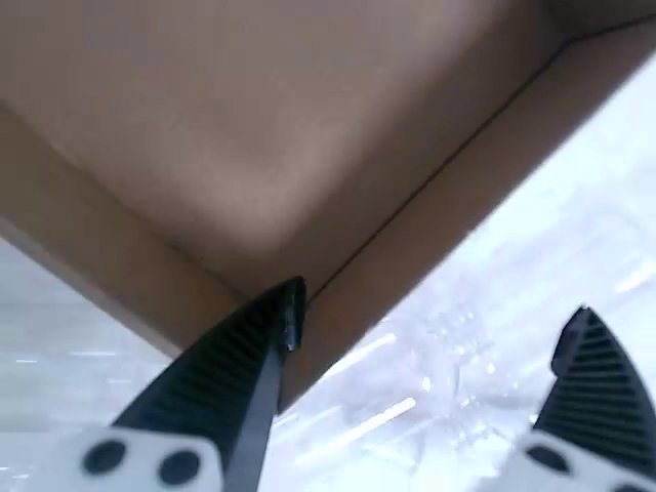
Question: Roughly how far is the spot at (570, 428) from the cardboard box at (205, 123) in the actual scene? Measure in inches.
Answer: Around 5.3 in

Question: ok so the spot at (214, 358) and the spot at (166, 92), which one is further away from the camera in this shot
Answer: The spot at (166, 92)

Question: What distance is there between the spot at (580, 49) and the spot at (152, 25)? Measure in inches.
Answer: Around 5.5 in

